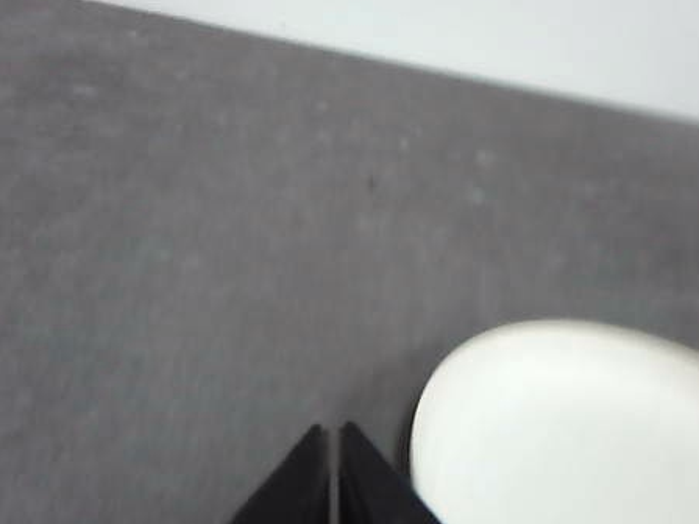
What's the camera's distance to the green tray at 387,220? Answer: There isn't a green tray in this view.
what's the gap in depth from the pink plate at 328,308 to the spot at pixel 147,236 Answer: This image doesn't seem to have a pink plate in it.
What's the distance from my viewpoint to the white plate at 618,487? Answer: It's 300 mm away.
